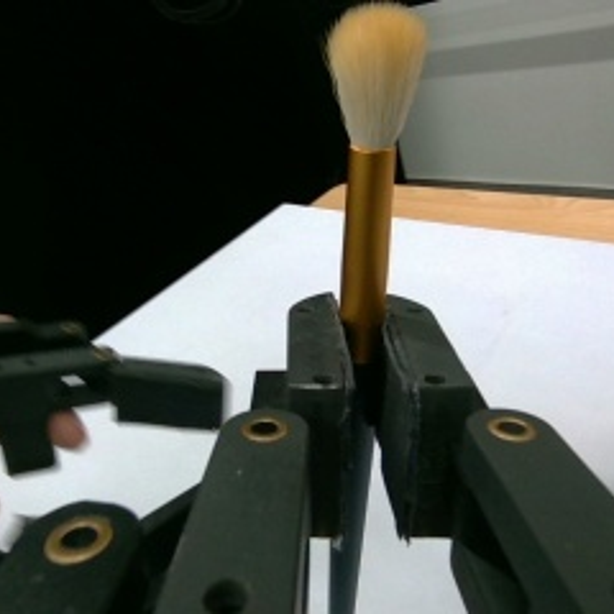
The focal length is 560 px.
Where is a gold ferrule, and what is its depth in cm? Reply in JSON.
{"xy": [372, 165], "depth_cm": 8.8}
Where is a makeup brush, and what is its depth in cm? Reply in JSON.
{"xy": [374, 49], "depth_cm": 7.9}
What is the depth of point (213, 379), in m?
0.19
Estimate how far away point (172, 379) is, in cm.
18.7
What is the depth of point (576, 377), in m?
0.32
